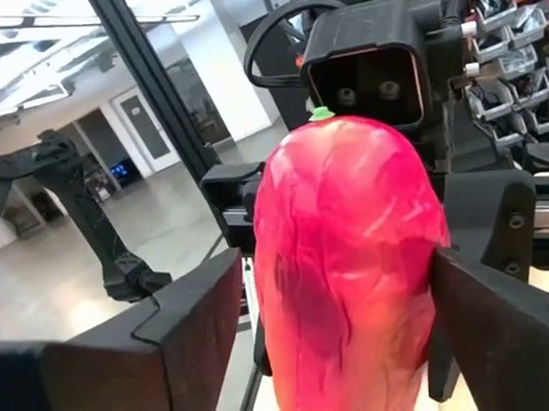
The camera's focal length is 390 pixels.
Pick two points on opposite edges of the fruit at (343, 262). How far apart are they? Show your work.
True size ≈ 4.9 cm
Opposite edges: (253, 262), (430, 262)
Size in pixels = 430 - 253 = 177 px
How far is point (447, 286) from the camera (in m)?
0.094
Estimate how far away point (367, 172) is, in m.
0.099
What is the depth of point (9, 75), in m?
4.452
